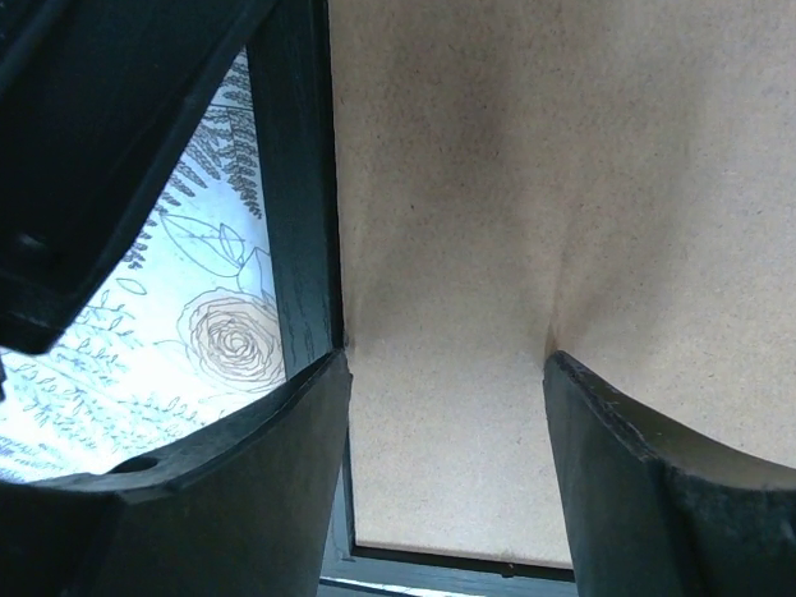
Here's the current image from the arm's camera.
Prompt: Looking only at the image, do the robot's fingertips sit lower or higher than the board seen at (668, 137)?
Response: The robot's fingertips are lower in the image.

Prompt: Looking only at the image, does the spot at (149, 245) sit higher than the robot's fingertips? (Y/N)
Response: Y.

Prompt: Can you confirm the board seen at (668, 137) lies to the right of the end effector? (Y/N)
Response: Y

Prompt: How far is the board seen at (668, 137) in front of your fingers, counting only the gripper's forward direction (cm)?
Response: Close to 2.2 cm.

